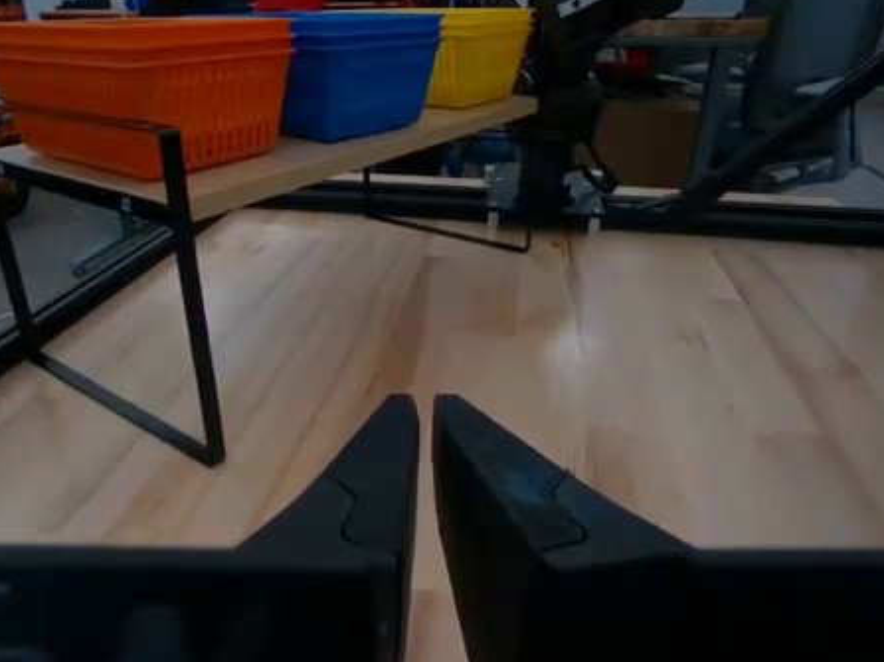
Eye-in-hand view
Sideways move to line up with the thin black legs at 196,295, please.
=> 9.7 centimeters left
How much farther forward along the gripper's pointing direction is the thin black legs at 196,295 than the fingertips?
=> 20.0 centimeters
